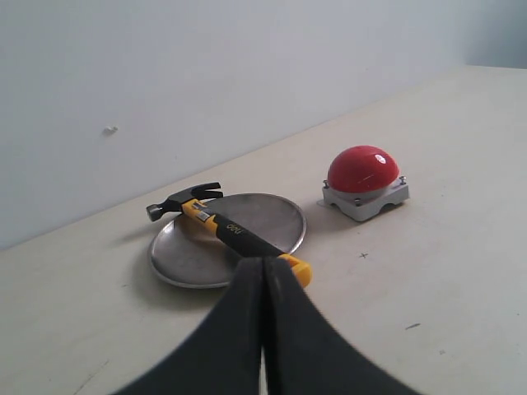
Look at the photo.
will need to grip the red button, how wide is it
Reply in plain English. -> The red button is roughly 3.4 in across.
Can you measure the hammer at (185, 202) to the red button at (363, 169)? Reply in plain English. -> The segment joining the hammer at (185, 202) and the red button at (363, 169) has a length of 9.9 in.
